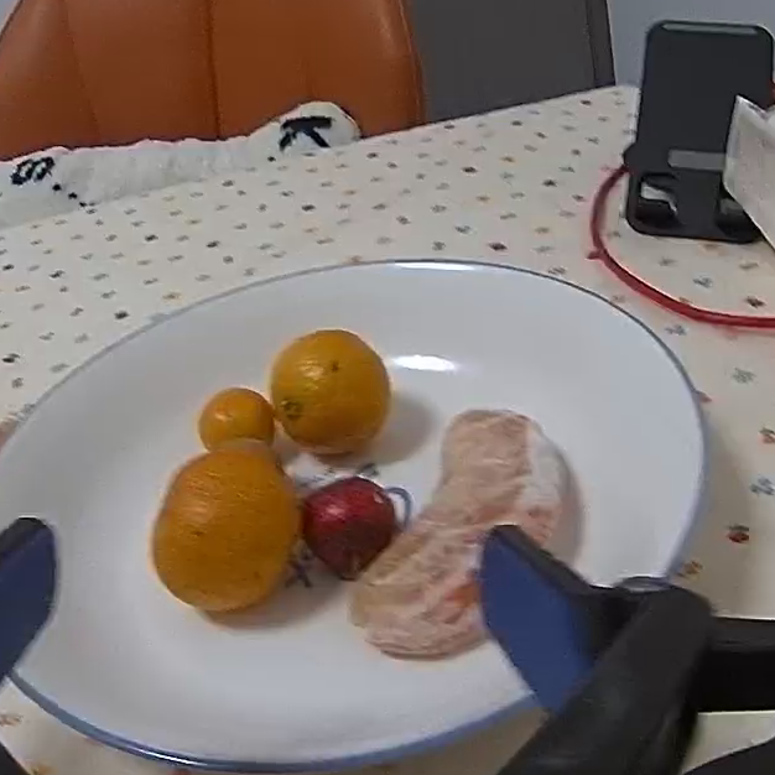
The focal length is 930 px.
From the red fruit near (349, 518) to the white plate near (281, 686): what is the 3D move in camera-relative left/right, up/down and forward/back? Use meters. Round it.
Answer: left: 0.02; down: 0.04; back: 0.02
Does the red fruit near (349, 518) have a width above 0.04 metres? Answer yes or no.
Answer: No
